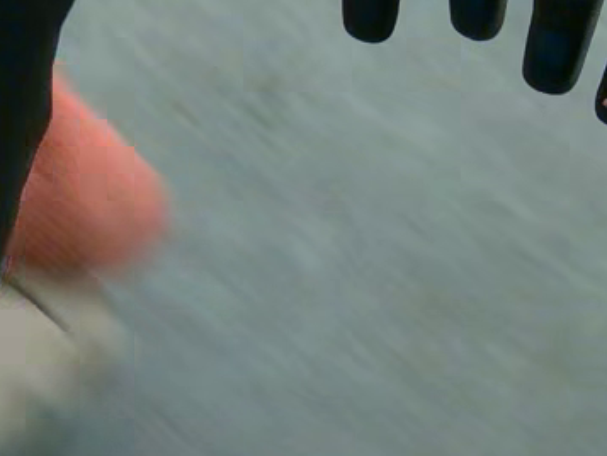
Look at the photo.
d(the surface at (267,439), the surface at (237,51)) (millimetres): 419
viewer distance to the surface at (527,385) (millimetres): 774
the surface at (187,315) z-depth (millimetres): 715
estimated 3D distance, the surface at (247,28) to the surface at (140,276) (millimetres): 272
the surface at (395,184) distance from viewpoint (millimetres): 717
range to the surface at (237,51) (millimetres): 678
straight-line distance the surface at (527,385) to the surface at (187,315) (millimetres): 405
